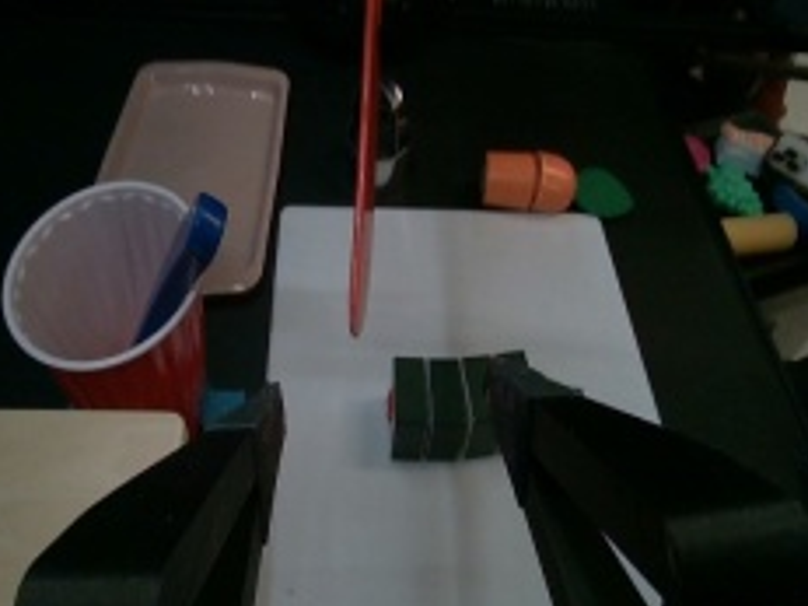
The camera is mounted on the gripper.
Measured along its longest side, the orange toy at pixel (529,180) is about 7.8cm.
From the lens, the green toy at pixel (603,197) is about 48.1cm away.
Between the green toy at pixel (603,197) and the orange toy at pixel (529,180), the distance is 7.5cm.
